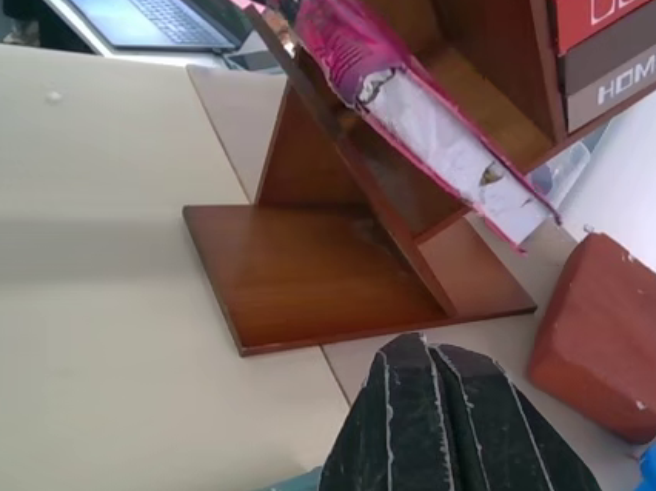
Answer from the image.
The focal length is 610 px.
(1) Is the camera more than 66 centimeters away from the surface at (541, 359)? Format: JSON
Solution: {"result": false}
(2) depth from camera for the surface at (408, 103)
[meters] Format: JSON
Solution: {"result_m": 0.261}
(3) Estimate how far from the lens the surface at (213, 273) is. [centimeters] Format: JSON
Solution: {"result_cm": 45.6}
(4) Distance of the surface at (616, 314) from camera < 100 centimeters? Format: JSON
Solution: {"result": true}
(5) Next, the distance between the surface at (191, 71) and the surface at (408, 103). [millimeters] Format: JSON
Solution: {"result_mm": 501}
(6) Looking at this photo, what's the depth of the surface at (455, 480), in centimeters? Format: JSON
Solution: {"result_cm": 6.0}
